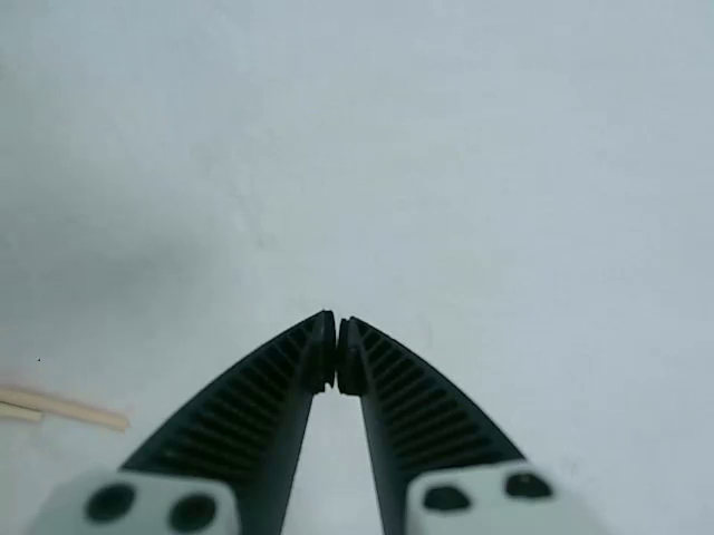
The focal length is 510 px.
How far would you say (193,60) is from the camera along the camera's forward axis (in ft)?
0.674

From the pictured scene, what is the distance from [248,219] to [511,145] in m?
0.117

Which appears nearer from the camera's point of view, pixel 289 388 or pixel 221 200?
pixel 289 388

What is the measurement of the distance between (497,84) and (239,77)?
107 mm

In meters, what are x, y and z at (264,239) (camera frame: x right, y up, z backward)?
(-0.036, 0.009, -0.214)

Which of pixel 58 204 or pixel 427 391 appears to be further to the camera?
pixel 58 204

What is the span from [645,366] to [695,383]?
0.088 feet

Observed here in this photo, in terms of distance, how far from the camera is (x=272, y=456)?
0.294ft

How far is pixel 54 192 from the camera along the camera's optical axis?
20.7cm

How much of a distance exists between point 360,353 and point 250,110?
0.130m

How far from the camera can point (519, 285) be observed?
22.5 centimetres

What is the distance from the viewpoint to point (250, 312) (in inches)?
8.53

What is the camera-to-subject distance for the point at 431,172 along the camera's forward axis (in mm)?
217

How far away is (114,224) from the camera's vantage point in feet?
0.688

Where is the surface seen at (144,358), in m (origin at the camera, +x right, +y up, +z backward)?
(-0.088, -0.042, -0.216)

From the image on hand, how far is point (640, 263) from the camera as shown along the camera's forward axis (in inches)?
8.92

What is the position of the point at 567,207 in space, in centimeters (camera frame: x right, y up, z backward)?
(9.5, 2.3, -22.2)

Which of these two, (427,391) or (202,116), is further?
(202,116)

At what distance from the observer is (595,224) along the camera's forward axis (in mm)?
224

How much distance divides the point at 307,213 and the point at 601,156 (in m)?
0.130
